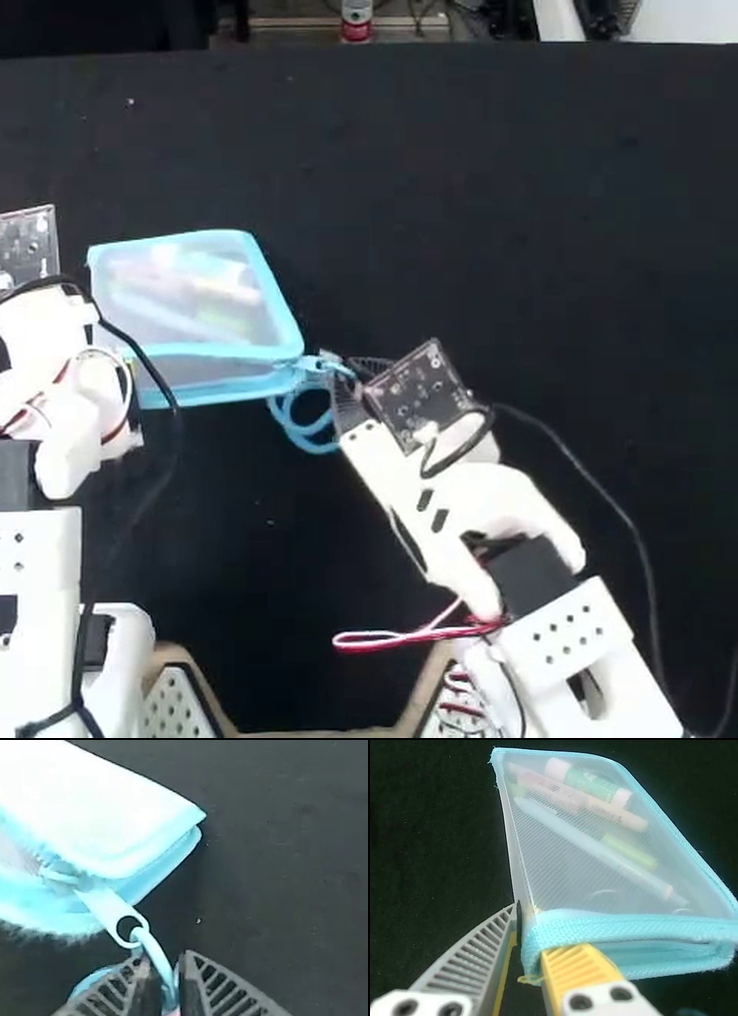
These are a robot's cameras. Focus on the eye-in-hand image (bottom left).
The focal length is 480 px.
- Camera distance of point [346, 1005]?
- 238 mm
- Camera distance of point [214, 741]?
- 351 mm
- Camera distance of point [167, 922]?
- 253 mm
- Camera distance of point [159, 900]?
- 261 mm
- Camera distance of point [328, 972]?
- 249 mm
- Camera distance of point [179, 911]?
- 258 mm
